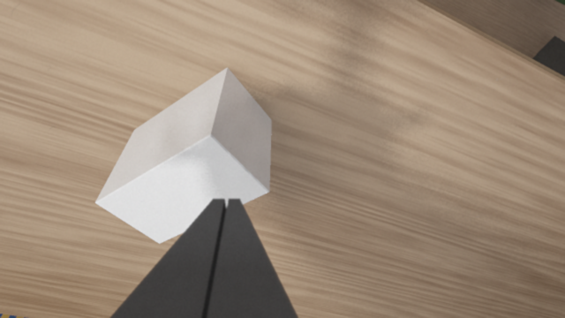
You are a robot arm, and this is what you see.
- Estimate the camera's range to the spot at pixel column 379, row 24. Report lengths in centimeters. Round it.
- Around 23 cm.
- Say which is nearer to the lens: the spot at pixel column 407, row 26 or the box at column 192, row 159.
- The box at column 192, row 159 is nearer.
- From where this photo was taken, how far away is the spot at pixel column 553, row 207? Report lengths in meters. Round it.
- 0.37 m from the camera.
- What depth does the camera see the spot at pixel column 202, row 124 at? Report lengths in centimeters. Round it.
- 21 cm, roughly.
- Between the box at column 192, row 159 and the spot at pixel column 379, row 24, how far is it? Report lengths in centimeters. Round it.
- Roughly 16 cm in a straight line.
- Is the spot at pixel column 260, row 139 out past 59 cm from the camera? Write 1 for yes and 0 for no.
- 0
